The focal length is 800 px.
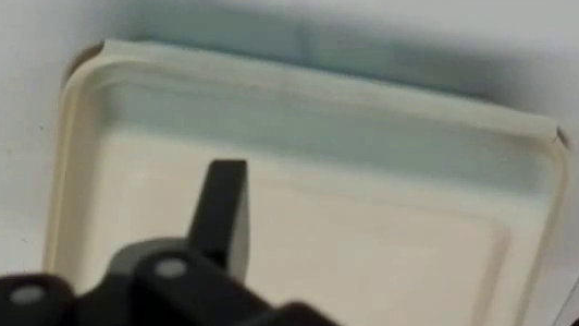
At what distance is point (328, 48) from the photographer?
38.8cm

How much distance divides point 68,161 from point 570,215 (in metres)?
0.280

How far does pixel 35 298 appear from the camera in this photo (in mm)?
109

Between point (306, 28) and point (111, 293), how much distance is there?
0.277 meters

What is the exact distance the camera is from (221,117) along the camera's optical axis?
336 millimetres

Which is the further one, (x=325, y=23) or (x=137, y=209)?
(x=325, y=23)

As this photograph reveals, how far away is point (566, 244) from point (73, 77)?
299 mm

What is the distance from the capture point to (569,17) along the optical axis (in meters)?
0.374

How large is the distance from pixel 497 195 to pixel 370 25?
0.334 ft

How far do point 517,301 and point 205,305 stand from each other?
0.931 ft

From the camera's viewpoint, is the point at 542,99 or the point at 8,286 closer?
the point at 8,286

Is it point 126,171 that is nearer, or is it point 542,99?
point 126,171

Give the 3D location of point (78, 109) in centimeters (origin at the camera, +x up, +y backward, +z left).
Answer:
(2.3, -33.7, 8.8)

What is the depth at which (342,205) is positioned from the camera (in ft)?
1.111

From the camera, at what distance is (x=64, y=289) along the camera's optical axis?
11.3cm

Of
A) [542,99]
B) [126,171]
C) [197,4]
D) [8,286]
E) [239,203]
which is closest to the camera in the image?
[8,286]

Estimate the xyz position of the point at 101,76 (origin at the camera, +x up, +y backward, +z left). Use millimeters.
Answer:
(36, -336, 79)

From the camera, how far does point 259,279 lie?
0.358 metres

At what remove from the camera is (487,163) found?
34.7 centimetres

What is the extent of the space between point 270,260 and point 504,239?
0.102 metres

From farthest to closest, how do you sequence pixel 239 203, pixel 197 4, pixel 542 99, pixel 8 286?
1. pixel 542 99
2. pixel 197 4
3. pixel 239 203
4. pixel 8 286

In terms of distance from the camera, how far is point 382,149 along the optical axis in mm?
340

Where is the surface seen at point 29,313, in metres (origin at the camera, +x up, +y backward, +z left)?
(-0.019, -0.106, 0.034)
